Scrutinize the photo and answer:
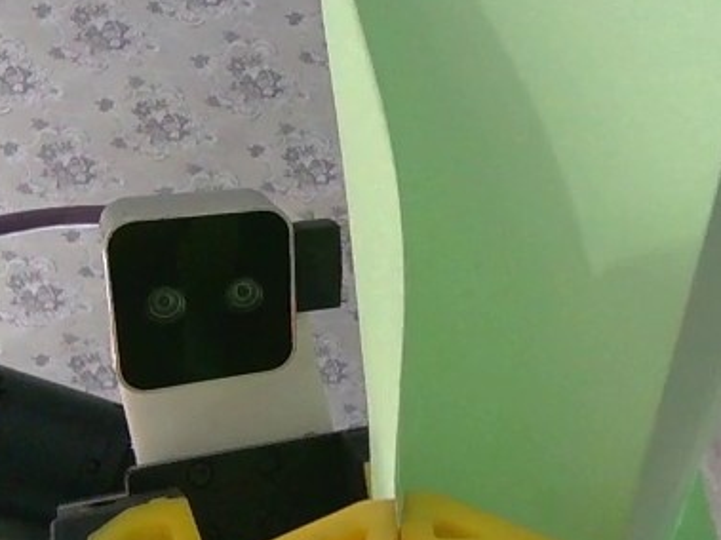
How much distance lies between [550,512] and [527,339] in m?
0.025

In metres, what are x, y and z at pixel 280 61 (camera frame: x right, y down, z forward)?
(-0.064, -0.170, 0.603)

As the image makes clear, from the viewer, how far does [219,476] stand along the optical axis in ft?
0.589

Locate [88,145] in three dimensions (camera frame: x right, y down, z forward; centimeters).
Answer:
(-21.5, -9.9, 59.4)

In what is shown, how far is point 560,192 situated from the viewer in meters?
0.105

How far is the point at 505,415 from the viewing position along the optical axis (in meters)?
0.106

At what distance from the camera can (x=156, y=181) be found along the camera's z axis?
0.604 metres

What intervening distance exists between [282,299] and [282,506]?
0.165ft

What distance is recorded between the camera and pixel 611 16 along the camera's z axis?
0.101 metres

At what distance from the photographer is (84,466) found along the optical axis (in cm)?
23.6

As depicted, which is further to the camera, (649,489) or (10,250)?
(10,250)

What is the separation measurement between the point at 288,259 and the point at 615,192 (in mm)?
98

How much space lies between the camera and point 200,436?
0.618ft

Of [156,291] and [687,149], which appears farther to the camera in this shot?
[156,291]

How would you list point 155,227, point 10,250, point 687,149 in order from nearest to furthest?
point 687,149 → point 155,227 → point 10,250

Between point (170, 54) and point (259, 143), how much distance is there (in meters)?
0.098

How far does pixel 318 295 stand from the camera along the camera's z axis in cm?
19.1

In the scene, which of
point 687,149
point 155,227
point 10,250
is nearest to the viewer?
point 687,149

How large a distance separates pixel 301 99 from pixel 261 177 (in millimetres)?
72

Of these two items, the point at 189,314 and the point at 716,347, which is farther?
the point at 189,314

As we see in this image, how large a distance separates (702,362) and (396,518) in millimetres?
48

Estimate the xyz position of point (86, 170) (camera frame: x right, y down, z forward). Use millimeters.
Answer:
(-217, -80, 598)

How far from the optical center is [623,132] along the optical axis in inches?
3.96
